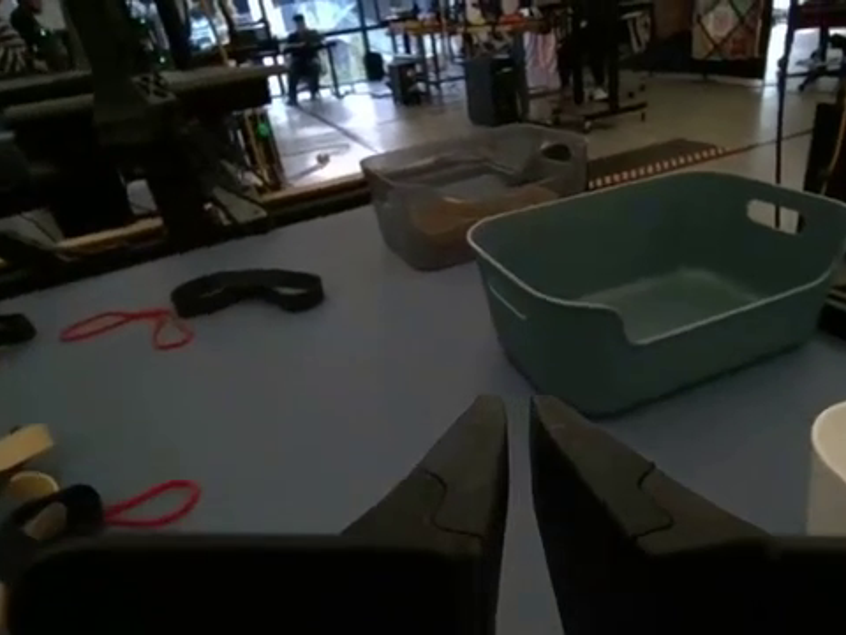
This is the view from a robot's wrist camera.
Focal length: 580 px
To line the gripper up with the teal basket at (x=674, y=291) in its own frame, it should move 13.9 cm to the right and 7.2 cm down.
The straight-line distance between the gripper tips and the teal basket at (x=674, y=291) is 34.4 cm.
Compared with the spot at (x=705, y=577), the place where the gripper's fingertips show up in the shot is higher.
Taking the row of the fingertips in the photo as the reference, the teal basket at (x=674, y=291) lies above it.
